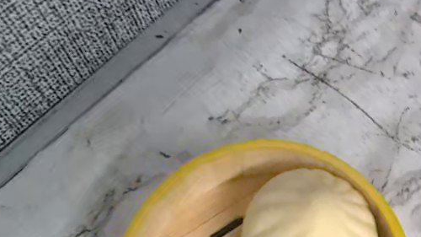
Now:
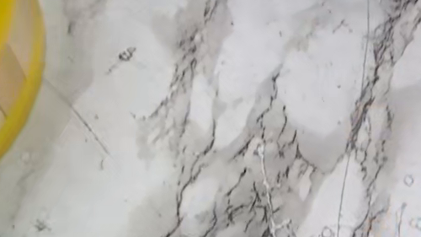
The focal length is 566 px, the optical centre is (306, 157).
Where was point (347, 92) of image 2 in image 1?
out of view
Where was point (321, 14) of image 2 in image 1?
out of view
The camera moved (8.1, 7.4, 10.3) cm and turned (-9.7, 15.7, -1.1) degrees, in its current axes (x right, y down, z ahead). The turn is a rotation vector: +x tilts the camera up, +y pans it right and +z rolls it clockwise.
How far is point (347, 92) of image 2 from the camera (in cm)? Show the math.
Same point in image 1: out of view, so can't triangulate
Estimated depth ≈ 30.2 cm
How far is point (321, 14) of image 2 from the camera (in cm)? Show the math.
Same point in image 1: out of view, so can't triangulate
Estimated depth ≈ 31.1 cm
